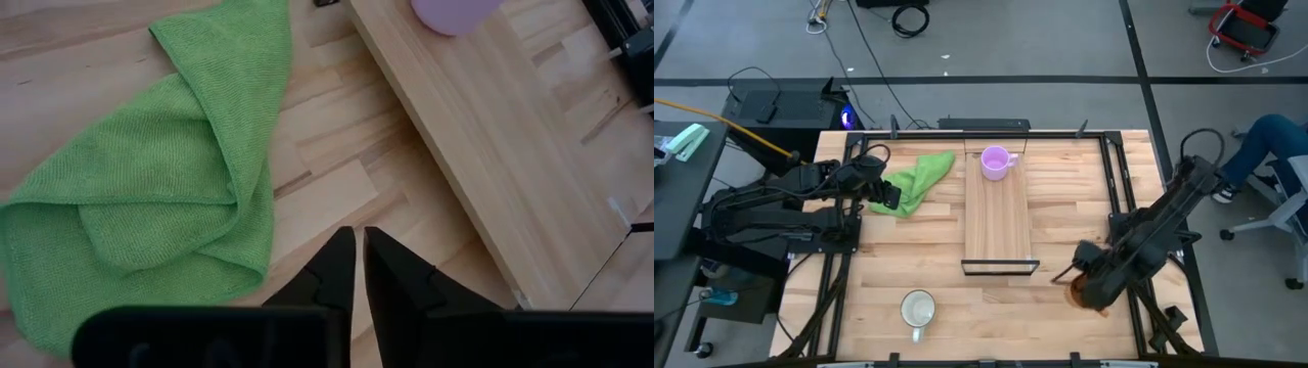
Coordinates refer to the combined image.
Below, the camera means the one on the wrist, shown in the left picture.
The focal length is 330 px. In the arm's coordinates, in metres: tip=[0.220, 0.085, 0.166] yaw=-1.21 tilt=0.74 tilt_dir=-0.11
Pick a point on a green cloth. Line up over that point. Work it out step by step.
Green cloth: pixel (153, 194)
Spot straight below the gripper: (262, 269)
Error right in the image: about -0.081 m
Error up in the image: about 0.049 m
Image right, in the arm's axes = (cos(yaw), sin(yaw)) = (cos(-1.21), sin(-1.21)) = (0.353, -0.936)
Image up, in the arm's axes = (-sin(yaw), cos(yaw)) = (0.936, 0.353)
Move = error right * image right + error up * image up = -0.081 * (0.353, -0.936) + 0.049 * (0.936, 0.353) = (0.017, 0.093) m
New position = tip + move = (0.220, 0.085) + (0.017, 0.093) = (0.237, 0.178) m
Length of the move = sqrt(0.017^2 + 0.093^2) = 0.095 m
Already lined up (within 0.02 m)? 0.095 >= 0.02, so no
